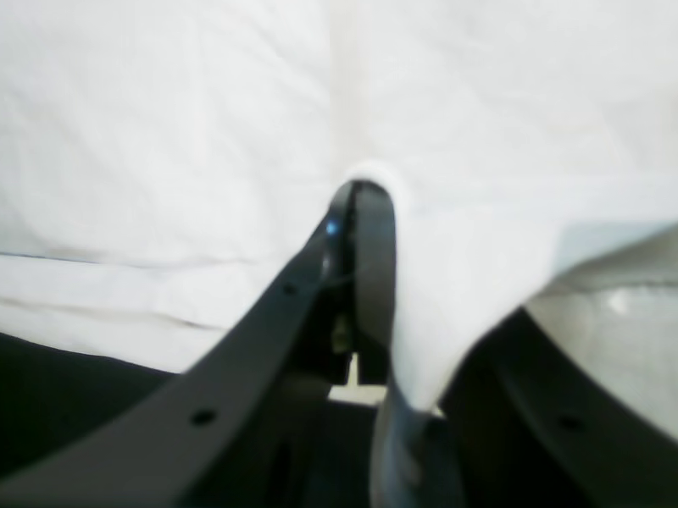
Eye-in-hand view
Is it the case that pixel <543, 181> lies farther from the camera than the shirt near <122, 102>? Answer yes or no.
no

